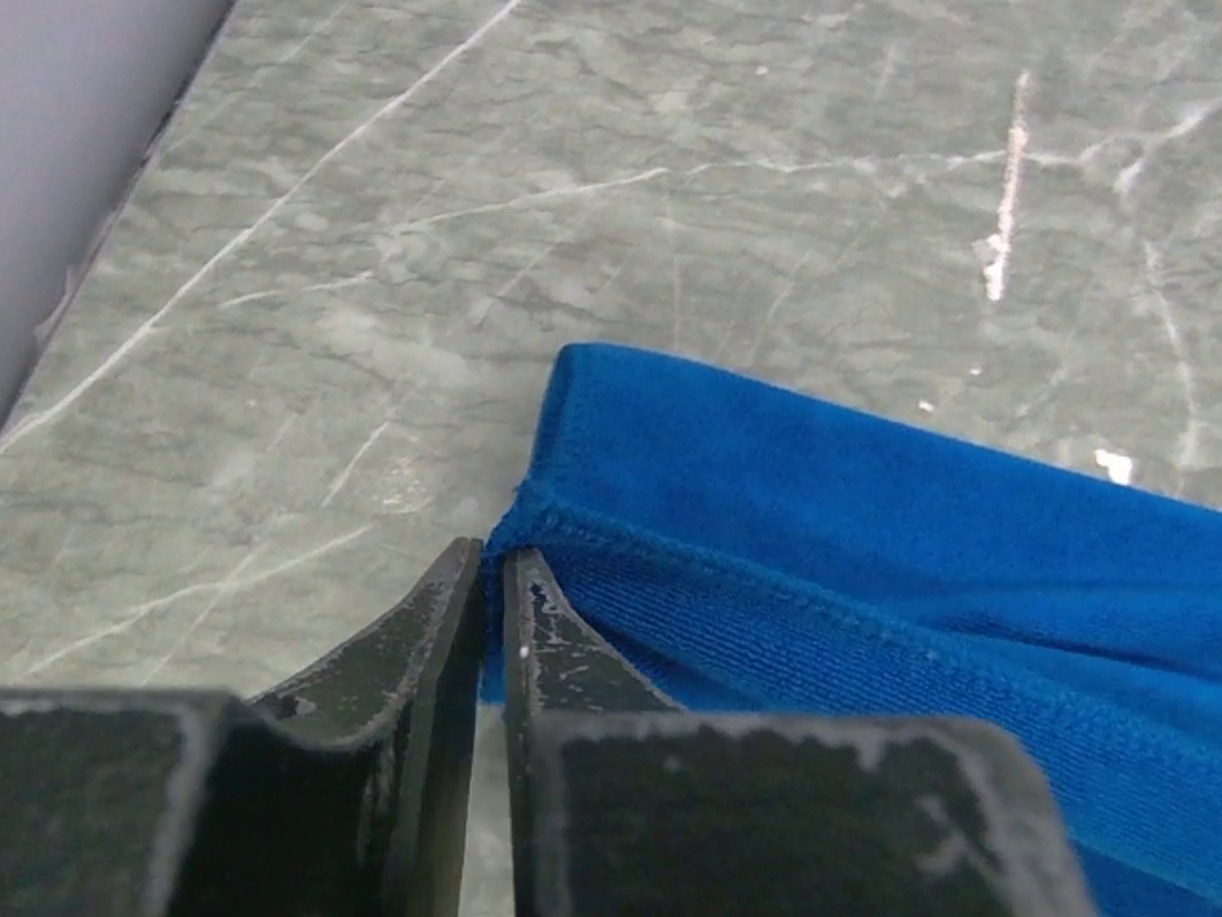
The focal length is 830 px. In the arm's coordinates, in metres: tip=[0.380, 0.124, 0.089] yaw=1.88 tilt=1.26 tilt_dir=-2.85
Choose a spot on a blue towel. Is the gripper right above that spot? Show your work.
Blue towel: at (825, 562)
Where the gripper would land: (489, 637)
Offset right in the image ~ 0.095 m
Offset up in the image ~ 0.022 m
Image right, in the arm's axes = (cos(yaw), sin(yaw)) = (cos(1.88), sin(1.88)) = (-0.304, 0.953)
Image up, in the arm's axes = (-sin(yaw), cos(yaw)) = (-0.953, -0.304)
Move = offset right * image right + offset up * image up = 0.095 * (-0.304, 0.953) + 0.022 * (-0.953, -0.304) = (-0.050, 0.084) m
Target = tip + move = (0.380, 0.124) + (-0.050, 0.084) = (0.330, 0.208) m
Distance to move = sqrt((-0.050)**2 + 0.084**2) = 0.098 m
Lined up (within 0.02 m)? 0.098 >= 0.02, so no
